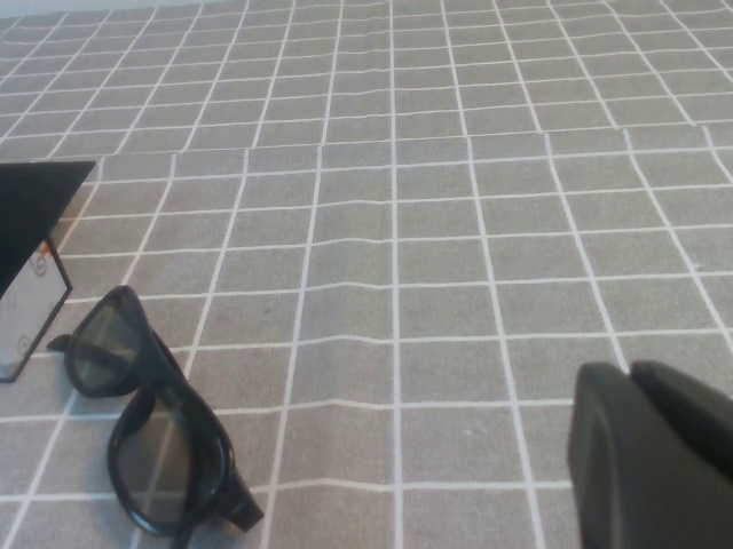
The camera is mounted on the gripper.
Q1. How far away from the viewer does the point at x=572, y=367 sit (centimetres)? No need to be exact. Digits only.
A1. 31

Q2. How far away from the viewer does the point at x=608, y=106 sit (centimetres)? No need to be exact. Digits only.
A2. 52

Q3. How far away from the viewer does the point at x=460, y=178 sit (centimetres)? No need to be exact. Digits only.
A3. 45

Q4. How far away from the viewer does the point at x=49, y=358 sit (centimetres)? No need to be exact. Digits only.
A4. 33

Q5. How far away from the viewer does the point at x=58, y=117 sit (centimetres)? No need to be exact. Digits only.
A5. 56

